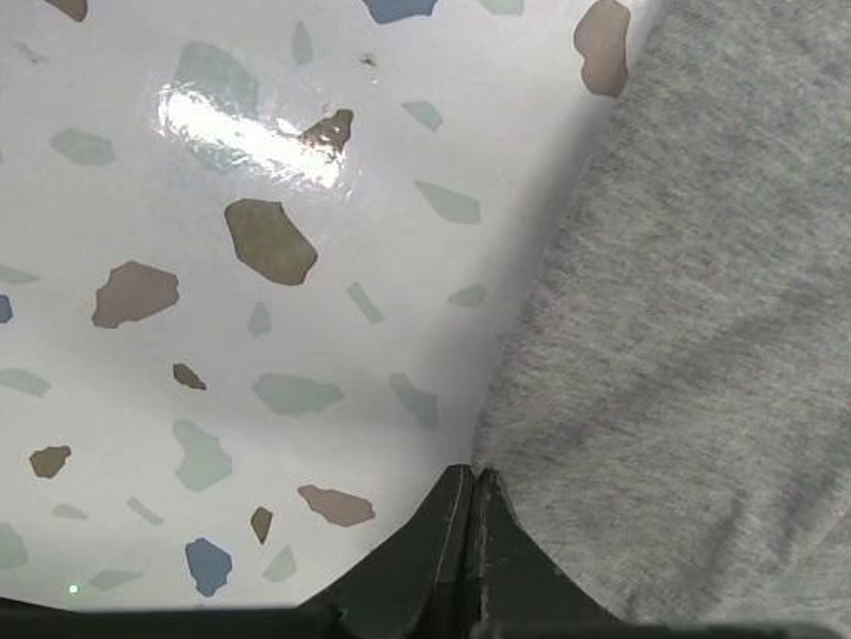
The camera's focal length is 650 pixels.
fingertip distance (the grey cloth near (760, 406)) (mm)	75
